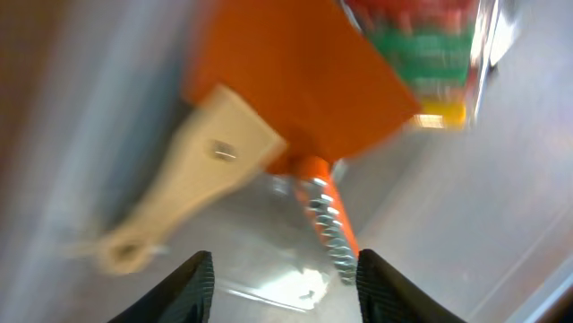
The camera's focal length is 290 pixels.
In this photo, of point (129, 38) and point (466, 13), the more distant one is point (129, 38).
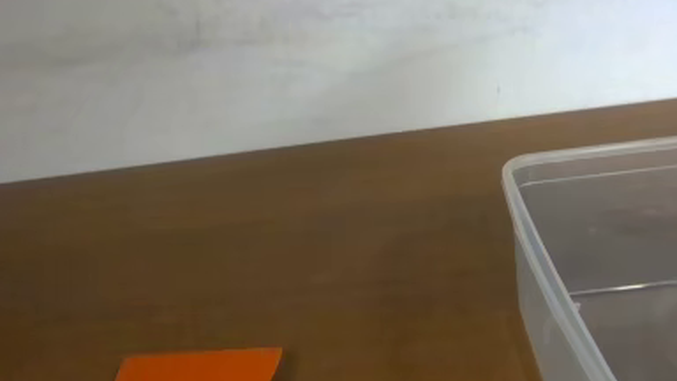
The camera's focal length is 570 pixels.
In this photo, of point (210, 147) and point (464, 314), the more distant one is point (210, 147).
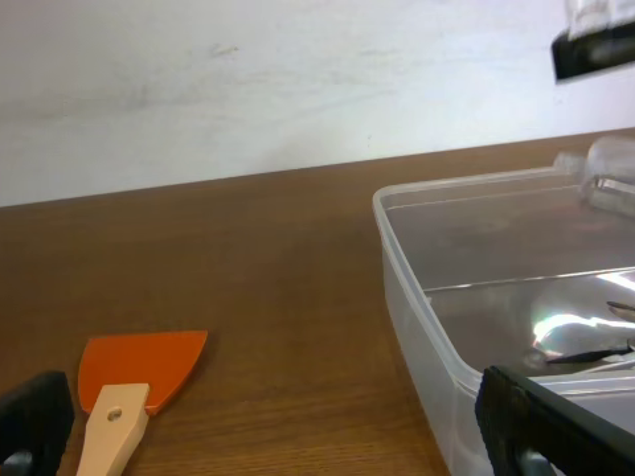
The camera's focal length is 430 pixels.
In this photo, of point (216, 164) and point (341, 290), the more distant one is point (216, 164).
